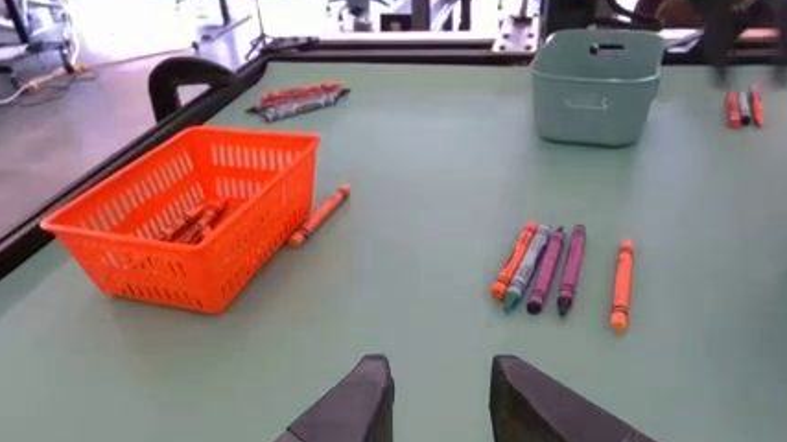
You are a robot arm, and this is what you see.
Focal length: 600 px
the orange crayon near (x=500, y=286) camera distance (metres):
0.34
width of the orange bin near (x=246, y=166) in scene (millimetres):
165
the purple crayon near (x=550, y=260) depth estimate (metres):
0.36
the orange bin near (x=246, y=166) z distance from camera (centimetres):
43
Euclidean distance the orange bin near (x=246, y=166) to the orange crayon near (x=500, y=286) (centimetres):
21
